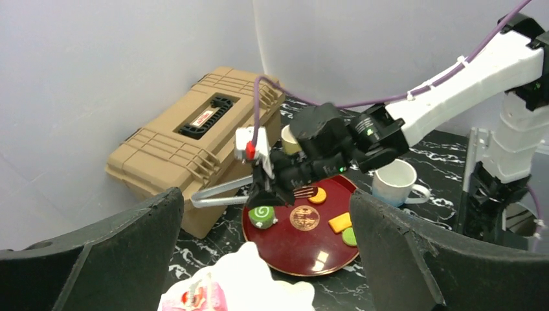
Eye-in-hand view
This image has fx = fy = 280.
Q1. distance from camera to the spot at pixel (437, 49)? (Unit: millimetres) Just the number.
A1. 727

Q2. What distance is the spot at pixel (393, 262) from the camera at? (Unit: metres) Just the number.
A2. 0.096

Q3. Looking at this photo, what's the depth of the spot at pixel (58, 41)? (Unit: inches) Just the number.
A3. 20.7

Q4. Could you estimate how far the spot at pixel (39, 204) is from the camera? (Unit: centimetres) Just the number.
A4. 56.0

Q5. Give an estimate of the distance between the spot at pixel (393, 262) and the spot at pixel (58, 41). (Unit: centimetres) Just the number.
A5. 66.8

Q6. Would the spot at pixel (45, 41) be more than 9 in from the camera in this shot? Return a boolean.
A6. true

